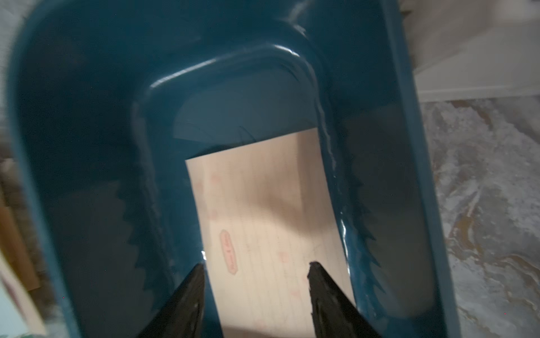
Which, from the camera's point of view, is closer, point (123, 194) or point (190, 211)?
point (123, 194)

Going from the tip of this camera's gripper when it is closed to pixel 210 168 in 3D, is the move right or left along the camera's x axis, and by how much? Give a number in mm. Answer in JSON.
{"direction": "left", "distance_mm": 37}

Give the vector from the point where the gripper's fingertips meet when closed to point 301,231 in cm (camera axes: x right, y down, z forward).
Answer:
(3.1, -0.6, 4.6)

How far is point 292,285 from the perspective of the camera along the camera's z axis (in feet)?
0.48

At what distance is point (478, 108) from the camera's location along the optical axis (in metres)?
0.13

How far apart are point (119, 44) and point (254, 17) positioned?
7.5cm

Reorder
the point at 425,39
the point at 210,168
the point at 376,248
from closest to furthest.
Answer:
the point at 425,39 < the point at 376,248 < the point at 210,168

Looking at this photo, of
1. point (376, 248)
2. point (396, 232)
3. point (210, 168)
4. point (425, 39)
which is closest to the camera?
point (425, 39)

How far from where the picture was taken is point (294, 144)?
0.13 meters

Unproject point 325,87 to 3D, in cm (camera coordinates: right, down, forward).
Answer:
(4.3, -4.8, 12.3)

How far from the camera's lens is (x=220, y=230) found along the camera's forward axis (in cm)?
14.7

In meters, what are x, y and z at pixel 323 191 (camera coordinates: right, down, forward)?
(0.046, 0.016, 0.137)

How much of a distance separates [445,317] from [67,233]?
171 millimetres

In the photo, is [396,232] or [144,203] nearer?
[396,232]

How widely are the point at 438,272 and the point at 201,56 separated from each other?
0.530 feet

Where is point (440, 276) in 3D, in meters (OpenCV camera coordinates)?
(0.072, 0.041, 0.075)

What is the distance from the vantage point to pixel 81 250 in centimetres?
9.6

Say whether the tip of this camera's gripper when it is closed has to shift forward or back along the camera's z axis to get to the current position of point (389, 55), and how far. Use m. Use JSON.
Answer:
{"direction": "back", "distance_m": 0.024}

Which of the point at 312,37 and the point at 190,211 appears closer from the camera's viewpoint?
the point at 312,37

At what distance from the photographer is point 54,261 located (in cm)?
8.6

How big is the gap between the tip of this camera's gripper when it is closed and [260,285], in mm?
63

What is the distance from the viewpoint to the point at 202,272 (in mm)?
90

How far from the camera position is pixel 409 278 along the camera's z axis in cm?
9.2

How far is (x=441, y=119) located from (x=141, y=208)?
218mm

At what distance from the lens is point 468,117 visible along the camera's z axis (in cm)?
13.0

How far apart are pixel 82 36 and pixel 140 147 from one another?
2.52 inches

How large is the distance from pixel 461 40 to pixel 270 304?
174 millimetres
